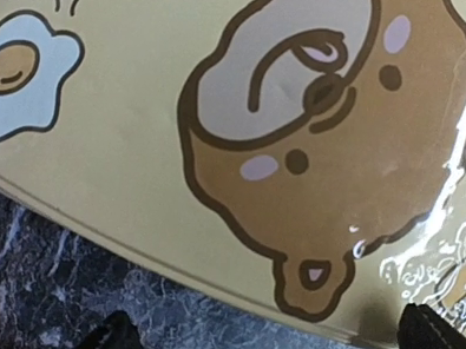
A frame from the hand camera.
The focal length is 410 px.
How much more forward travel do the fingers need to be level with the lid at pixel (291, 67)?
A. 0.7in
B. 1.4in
B.
